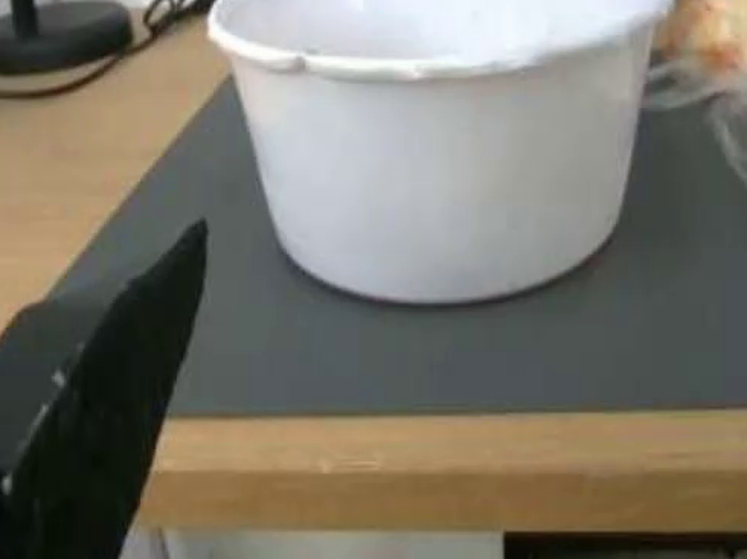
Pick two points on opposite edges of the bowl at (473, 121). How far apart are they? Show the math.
Actual size: about 18.8 cm
Opposite edges: (246, 126), (638, 118)
Apparent size = sqrt((638 - 246)^2 + (126 - 118)^2) = 392 px
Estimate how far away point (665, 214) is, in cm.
39.7
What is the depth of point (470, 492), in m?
0.271
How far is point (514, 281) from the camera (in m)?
0.340
